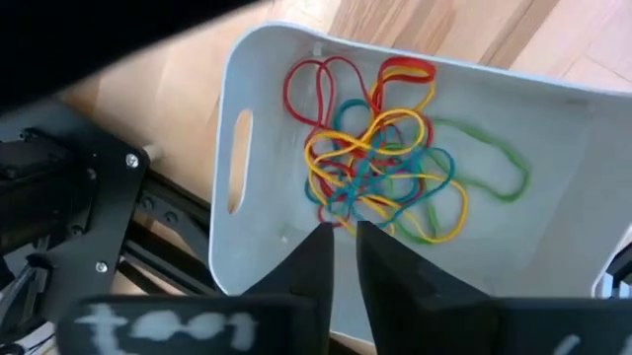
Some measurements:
In which direction and by how much should the end effector translate sideways to align with the bin seen at (553,197)?
Answer:
Right 5.2 inches.
Tell me whether the jaws would still fall short of the bin seen at (553,197) once pushed 6 inches along their axis. Answer yes or no.
Answer:
No.
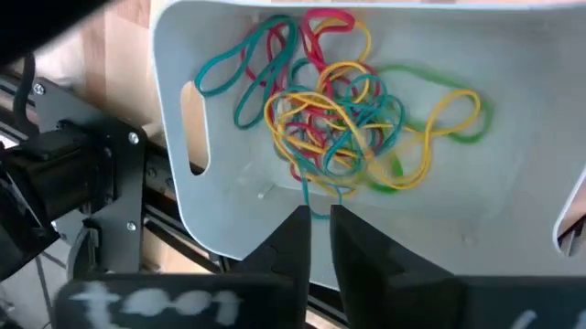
In which direction and by how much should the end effector translate sideways to align with the bin seen at (211,210)?
Answer:
Left 2.6 inches.
Tell me whether the jaws would still fall short of the bin seen at (211,210) once pushed 6.3 inches along their axis. Answer yes or no.
Answer:
No.
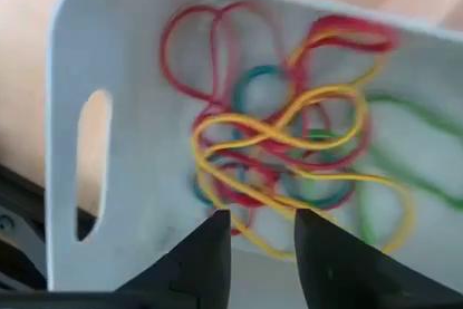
In which direction and by how much should the end effector translate sideways to align with the bin seen at (97,70)?
Answer:
Left 2.0 inches.
